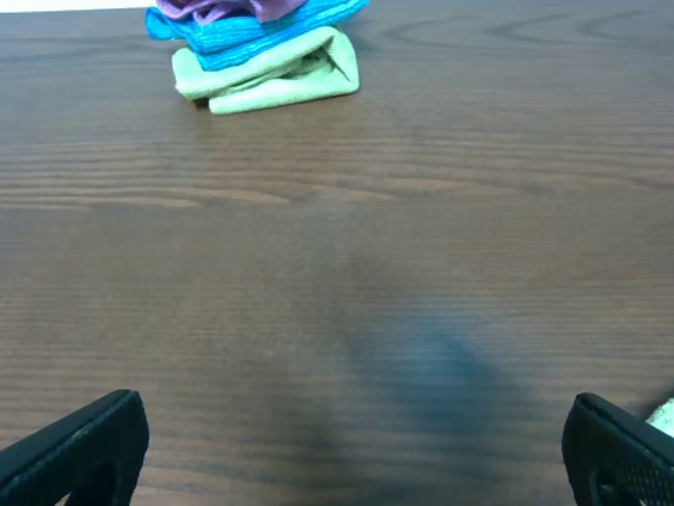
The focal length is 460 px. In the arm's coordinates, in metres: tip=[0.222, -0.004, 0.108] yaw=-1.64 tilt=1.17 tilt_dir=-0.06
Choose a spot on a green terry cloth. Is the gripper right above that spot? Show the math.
Green terry cloth: at (305, 70)
Spot straight below the gripper: below the picture
Error right in the picture ≈ -0.041 m
Error up in the picture ≈ 0.337 m
Picture right, in the arm's axes = (cos(yaw), sin(yaw)) = (cos(-1.64), sin(-1.64)) = (-0.069, -0.998)
Picture up, in the arm's axes = (-sin(yaw), cos(yaw)) = (0.998, -0.069)
Move = error right × picture right + error up × picture up = -0.041 × (-0.069, -0.998) + 0.337 × (0.998, -0.069) = (0.339, 0.018) m
New position = tip + move = (0.222, -0.004) + (0.339, 0.018) = (0.561, 0.014) m
Length of the move = √(0.339² + 0.018²) = 0.339 m
Lined up (within 0.02 m)? 0.339 ≥ 0.02, so no
